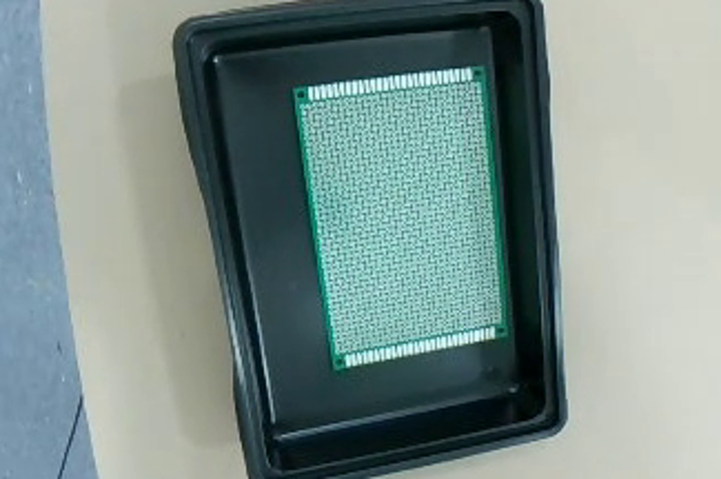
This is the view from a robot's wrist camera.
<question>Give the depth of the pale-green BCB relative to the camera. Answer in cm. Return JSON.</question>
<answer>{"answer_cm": 33.0}</answer>
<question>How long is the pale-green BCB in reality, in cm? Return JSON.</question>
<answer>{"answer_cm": 11.9}</answer>
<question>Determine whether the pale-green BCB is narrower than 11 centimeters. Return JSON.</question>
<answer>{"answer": true}</answer>
